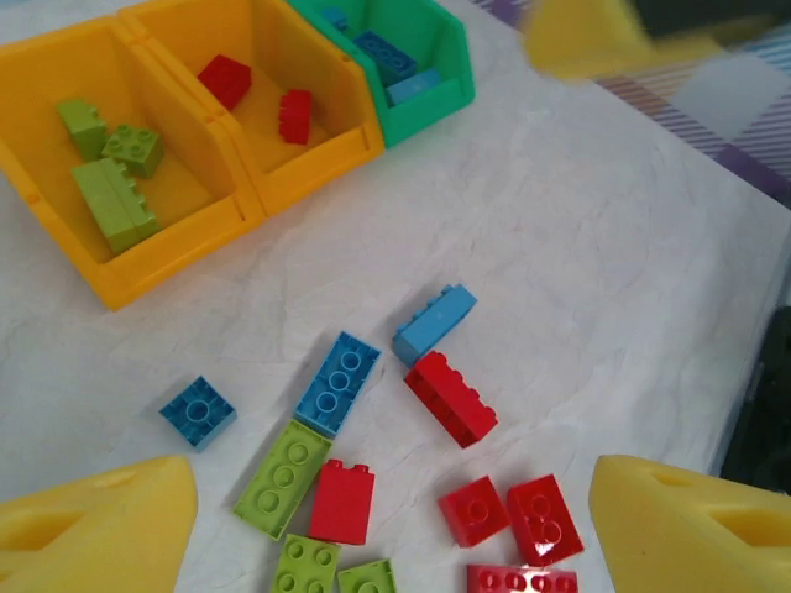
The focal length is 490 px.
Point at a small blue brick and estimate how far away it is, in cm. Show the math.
Location: (199, 413)
Edges: (181, 393), (218, 433)
Apparent size = √((218 - 181)² + (433 - 393)²) = 54 px
True size ≈ 3.3 cm
Depth = focal length · true size / apparent size = 490 · 3.3 / 54 = 29.9 cm
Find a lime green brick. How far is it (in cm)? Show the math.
Location: (281, 482)
Edges: (261, 465), (305, 492)
Apparent size = √((305 - 261)² + (492 - 465)²) = 52 px
True size ≈ 3.2 cm
Depth = focal length · true size / apparent size = 490 · 3.2 / 52 = 30.2 cm
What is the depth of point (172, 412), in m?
0.287
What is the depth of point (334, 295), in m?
0.366
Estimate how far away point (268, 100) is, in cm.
43.9
